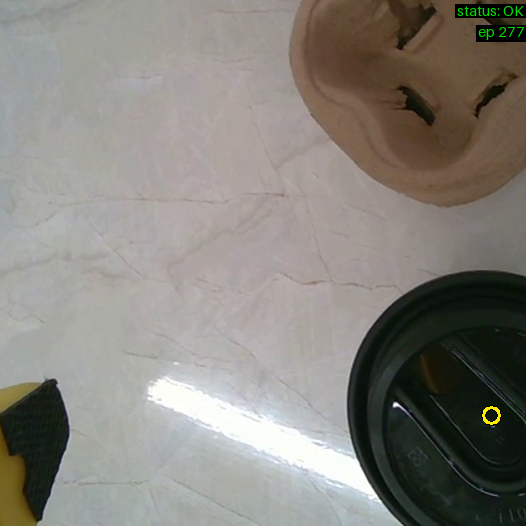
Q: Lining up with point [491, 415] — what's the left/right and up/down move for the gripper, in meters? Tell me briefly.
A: Adjust 0.052 metres to the right and 0.046 metres down.
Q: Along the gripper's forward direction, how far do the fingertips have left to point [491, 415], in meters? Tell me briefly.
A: That'd be 0.040 metres.
